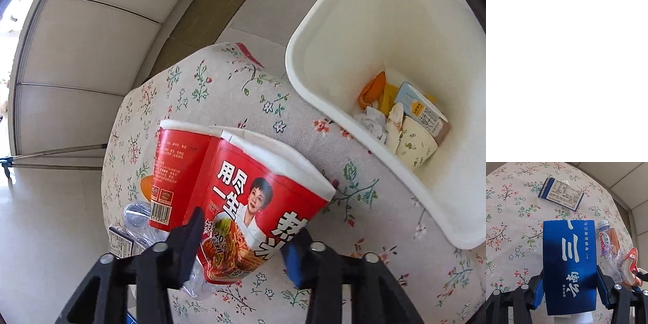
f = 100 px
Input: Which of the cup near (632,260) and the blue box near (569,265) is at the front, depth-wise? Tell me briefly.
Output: Looks like the blue box.
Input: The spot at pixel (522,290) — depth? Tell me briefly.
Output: Estimated at 7.1 cm.
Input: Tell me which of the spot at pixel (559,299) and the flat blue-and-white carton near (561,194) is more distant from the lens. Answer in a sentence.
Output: The flat blue-and-white carton near (561,194) sits farther back.
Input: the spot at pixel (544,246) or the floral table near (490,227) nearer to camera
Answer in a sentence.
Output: The spot at pixel (544,246) is closer.
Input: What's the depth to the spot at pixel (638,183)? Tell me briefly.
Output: Depth: 67.4 cm.
